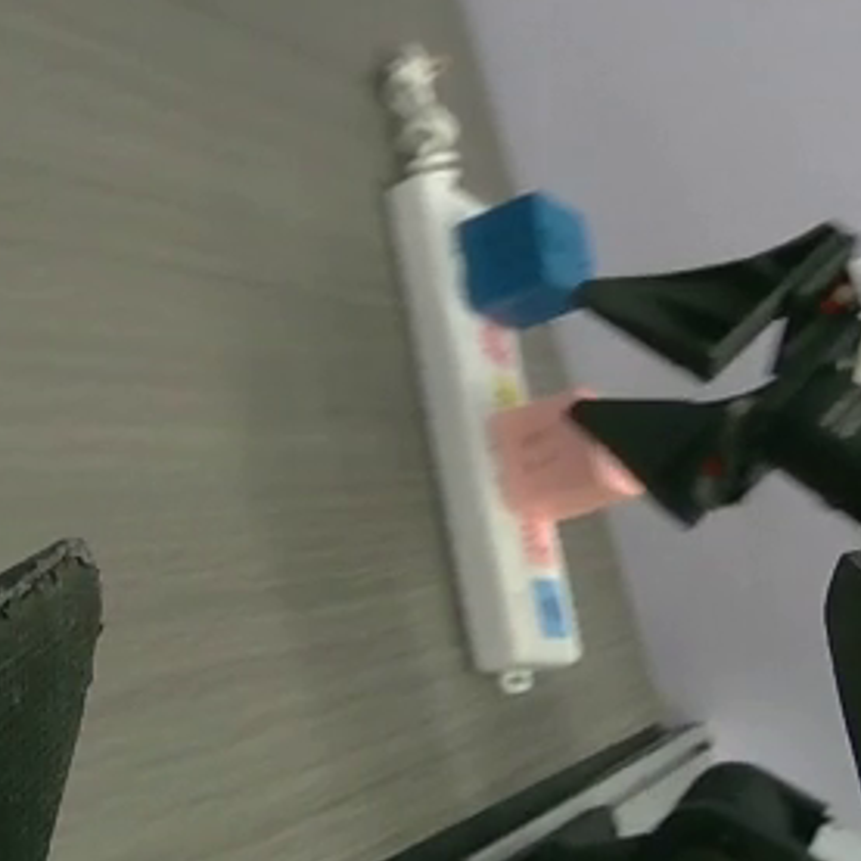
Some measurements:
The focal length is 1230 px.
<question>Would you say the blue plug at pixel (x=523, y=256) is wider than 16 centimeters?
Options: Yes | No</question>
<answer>No</answer>
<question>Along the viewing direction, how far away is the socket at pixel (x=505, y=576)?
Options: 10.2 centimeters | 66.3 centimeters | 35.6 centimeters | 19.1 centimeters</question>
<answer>66.3 centimeters</answer>
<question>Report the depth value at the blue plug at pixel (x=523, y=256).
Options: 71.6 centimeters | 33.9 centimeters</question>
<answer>71.6 centimeters</answer>
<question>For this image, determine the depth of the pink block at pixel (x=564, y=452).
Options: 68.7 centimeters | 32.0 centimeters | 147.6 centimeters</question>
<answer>68.7 centimeters</answer>
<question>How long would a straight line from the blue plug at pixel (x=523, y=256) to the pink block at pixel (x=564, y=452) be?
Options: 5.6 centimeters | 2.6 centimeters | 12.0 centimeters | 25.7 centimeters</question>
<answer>12.0 centimeters</answer>
